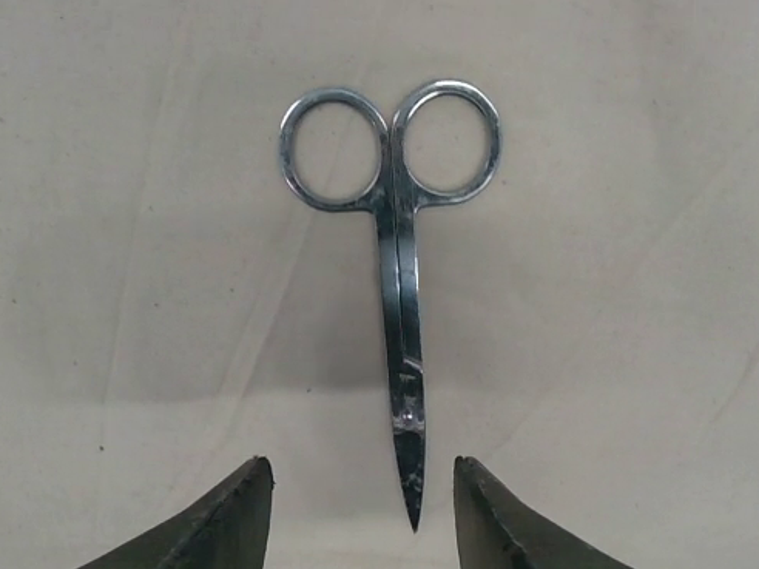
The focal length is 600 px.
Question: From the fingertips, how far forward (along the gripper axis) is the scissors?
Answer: 0.050 metres.

